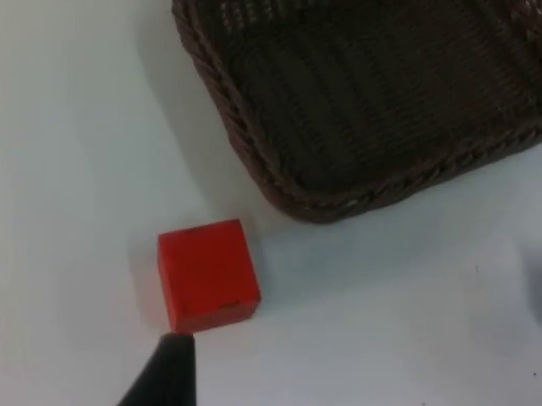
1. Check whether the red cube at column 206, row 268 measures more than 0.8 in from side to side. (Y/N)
Y
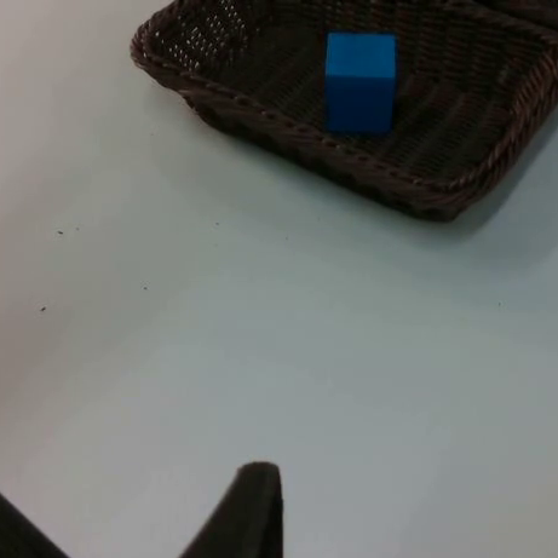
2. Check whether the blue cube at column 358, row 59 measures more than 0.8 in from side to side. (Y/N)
Y
